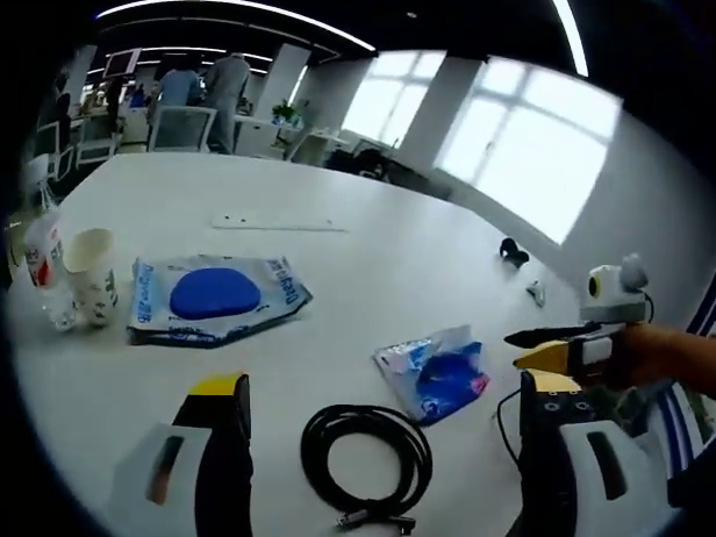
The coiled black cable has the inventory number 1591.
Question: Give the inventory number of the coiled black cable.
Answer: The coiled black cable's inventory number is 1591.

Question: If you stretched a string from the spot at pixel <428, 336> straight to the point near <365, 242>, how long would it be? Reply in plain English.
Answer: Just about 26.0 centimetres.

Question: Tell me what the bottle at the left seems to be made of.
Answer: Clear plastic

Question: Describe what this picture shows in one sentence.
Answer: A wide-angle view of a white table in an office, with a coiled black cable, two packets, a paper cup and a bottle on it, gripper jaws in the foreground and a hand holding a device at the right.

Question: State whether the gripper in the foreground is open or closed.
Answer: Open

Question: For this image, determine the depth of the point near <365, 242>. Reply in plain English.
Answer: 53.2 centimetres or so.

